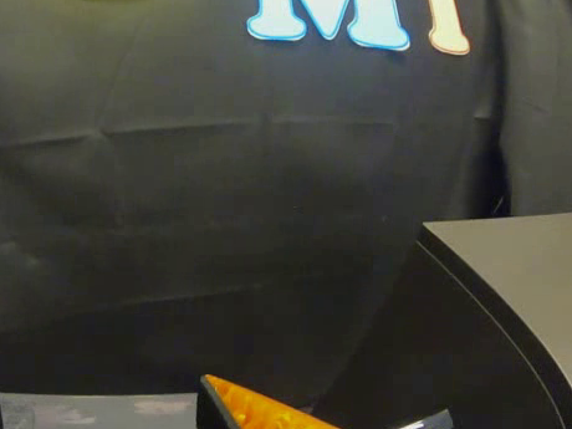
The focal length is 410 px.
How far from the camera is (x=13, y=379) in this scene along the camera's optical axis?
571mm

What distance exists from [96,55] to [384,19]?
1.878 ft

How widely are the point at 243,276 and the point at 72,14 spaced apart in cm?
58.9

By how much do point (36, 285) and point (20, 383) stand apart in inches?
10.31

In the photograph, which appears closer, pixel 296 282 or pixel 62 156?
pixel 62 156

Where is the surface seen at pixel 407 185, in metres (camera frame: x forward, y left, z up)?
(0.889, -0.280, 0.070)

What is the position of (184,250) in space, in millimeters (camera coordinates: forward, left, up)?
(678, 172, -71)

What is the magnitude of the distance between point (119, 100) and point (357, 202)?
1.665 ft

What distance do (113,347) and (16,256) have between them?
28.0 cm

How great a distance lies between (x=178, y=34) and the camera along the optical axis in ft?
1.83

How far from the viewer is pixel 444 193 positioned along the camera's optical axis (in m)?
0.97

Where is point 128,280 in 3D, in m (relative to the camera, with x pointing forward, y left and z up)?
(0.640, 0.260, -0.129)

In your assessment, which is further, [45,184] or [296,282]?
[296,282]

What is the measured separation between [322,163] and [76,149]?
43.6 cm

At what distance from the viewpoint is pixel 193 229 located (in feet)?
2.21

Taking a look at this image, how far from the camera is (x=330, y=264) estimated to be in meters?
0.86

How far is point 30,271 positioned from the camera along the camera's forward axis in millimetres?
534

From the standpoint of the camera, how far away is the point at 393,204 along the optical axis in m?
0.89

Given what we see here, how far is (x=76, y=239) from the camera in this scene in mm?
569

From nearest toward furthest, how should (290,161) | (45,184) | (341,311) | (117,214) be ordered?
(45,184), (117,214), (290,161), (341,311)

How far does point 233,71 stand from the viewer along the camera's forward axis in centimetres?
62.2

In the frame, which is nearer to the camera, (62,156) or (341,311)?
(62,156)

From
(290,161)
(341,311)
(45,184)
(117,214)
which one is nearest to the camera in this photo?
(45,184)
